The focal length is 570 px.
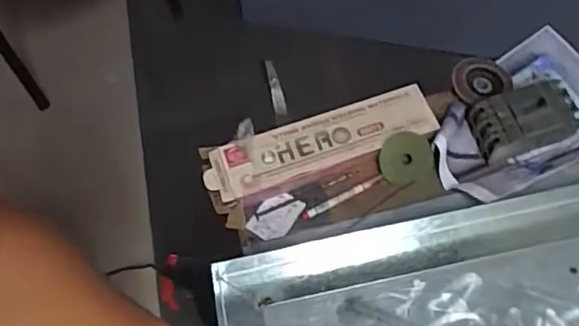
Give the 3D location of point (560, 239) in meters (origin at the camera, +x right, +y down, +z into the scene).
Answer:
(0.355, 0.101, 0.746)

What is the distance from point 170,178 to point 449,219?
1625mm

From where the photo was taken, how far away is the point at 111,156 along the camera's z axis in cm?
219.9

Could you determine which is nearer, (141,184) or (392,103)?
(392,103)

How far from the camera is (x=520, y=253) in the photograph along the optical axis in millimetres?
743

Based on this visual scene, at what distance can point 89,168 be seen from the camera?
2.245 m

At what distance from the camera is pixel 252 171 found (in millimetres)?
806

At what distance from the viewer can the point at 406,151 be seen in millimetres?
818

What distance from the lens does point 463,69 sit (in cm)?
86.9

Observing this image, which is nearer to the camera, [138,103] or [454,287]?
[454,287]

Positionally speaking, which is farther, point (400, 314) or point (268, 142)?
point (268, 142)

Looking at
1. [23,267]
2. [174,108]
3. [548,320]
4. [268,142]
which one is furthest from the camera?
[174,108]

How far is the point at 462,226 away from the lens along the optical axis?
0.775 m

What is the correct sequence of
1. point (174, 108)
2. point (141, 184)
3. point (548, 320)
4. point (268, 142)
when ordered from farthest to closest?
point (141, 184), point (174, 108), point (268, 142), point (548, 320)

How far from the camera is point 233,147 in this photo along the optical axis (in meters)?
0.816

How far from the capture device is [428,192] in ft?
2.668

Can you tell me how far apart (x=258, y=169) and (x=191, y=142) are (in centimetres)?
133.0

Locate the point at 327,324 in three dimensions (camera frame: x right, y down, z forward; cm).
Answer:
(4.8, 20.3, 71.8)

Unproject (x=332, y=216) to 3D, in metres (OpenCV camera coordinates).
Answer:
(0.061, 0.076, 0.812)

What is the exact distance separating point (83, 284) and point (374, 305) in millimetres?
397

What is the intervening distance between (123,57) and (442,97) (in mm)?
1274

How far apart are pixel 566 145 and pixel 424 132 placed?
0.671 feet

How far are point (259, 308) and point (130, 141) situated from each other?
1.544 m
